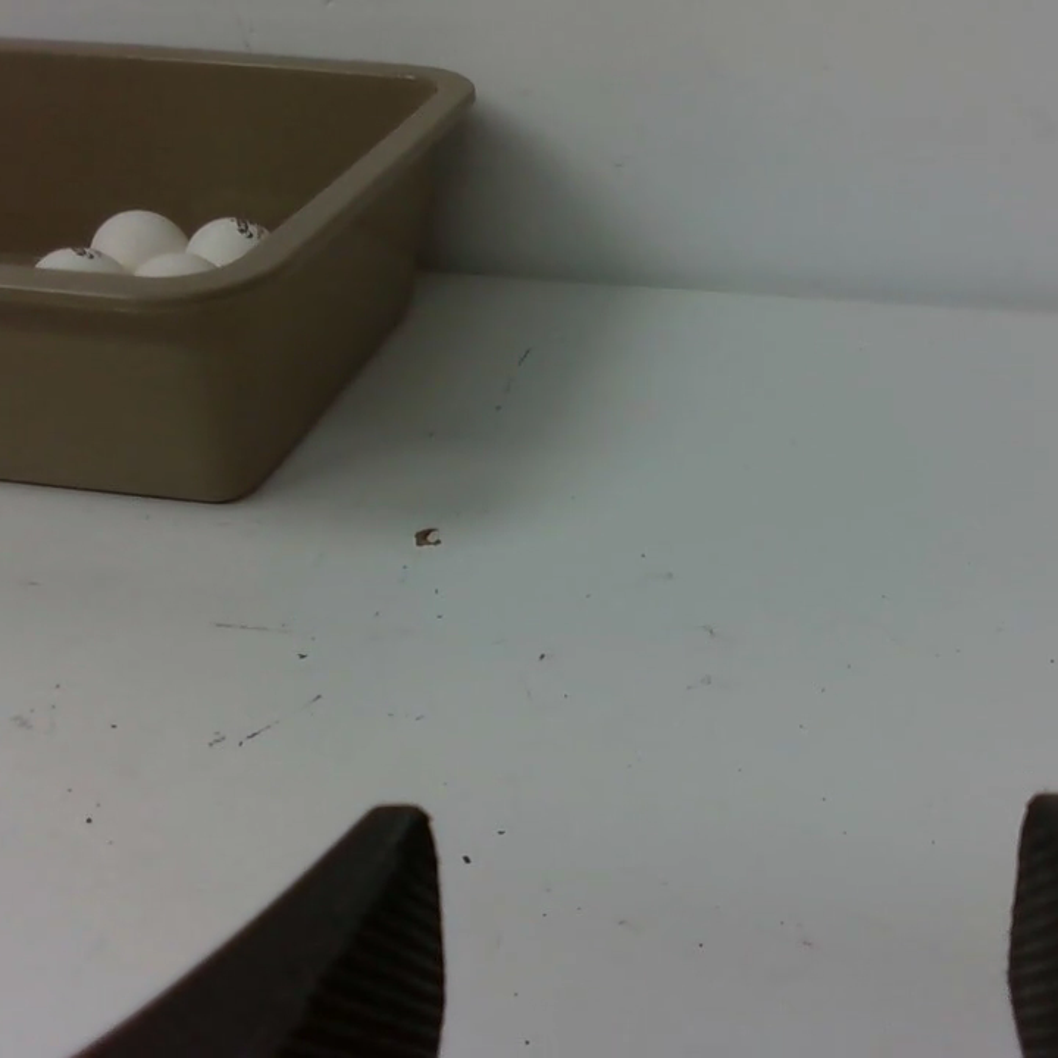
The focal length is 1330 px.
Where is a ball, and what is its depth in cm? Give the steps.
Pixel: (138, 232)
Opposite edges: (102, 251), (172, 223)
Size in the image = √((172 - 102)² + (251 - 223)²) = 75 px
Actual size ≈ 3.0 cm
Depth = focal length × actual size / size in the image = 1330 × 3.0 / 75 = 53.2 cm
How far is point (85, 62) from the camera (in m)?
0.546
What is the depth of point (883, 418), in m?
0.498
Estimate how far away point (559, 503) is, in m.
0.448
